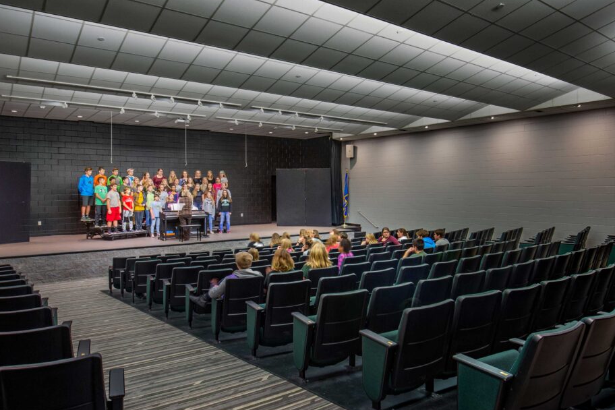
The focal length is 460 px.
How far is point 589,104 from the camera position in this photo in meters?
11.4

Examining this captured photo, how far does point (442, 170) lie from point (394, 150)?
8.23ft

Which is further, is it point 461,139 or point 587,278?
point 461,139

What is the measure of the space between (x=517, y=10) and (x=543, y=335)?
18.4 ft

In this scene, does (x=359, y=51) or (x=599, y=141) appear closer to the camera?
(x=359, y=51)

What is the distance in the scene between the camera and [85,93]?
40.0 feet

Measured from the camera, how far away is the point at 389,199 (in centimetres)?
1767

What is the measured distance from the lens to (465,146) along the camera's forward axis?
1497 cm

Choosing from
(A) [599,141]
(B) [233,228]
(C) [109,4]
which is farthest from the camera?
(B) [233,228]

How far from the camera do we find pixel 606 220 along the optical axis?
11501 mm

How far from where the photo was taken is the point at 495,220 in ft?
46.1

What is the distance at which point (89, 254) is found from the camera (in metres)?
12.4

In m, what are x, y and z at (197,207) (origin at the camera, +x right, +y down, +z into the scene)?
(-4.01, 0.08, 17.17)

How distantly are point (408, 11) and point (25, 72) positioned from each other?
8.33 m

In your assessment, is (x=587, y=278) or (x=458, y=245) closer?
(x=587, y=278)

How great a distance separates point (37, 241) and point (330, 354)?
13.8 m

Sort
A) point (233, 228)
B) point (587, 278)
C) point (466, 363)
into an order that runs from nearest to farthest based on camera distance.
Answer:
point (466, 363) → point (587, 278) → point (233, 228)

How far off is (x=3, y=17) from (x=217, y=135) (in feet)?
38.8

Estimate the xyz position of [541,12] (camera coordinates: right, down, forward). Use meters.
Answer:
(3.45, -2.84, 6.44)

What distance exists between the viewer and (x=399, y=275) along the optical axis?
5027 mm

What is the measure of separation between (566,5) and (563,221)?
7.79 metres

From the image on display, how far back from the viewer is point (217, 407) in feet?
11.1

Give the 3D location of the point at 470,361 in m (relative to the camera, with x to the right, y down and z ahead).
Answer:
(0.93, 0.89, 2.53)
